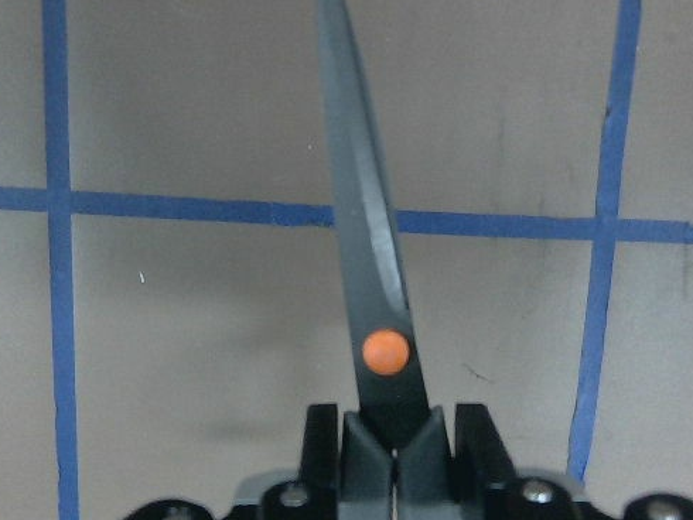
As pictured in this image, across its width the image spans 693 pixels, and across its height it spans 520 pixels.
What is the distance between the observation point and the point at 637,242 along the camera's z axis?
298 mm

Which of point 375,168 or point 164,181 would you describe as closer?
point 375,168

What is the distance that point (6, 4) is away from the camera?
288 millimetres

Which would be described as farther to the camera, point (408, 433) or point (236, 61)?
point (236, 61)

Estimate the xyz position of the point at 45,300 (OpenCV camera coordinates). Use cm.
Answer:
(-13.8, 1.9, 30.0)

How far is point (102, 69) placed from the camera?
290 millimetres

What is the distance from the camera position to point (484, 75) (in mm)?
290

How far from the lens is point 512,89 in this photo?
29.1 centimetres

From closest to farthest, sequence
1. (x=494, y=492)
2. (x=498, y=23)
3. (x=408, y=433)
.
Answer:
1. (x=494, y=492)
2. (x=408, y=433)
3. (x=498, y=23)

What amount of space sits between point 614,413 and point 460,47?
0.601ft

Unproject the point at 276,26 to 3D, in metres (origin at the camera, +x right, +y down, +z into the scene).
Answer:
(-0.031, -0.102, 0.289)

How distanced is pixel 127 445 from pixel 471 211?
0.194 meters

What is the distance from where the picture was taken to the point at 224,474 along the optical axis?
30.9cm

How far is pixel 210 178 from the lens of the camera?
0.295m

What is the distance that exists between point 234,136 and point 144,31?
59 mm

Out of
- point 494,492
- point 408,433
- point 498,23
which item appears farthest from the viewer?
point 498,23

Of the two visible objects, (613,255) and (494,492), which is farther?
(613,255)

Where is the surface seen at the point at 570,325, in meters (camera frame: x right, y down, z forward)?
(0.104, 0.031, 0.302)

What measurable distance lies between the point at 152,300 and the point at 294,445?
9.5cm

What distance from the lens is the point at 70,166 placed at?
0.966 ft

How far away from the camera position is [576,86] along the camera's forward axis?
291 millimetres

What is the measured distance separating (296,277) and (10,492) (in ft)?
0.569

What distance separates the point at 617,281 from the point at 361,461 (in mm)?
206
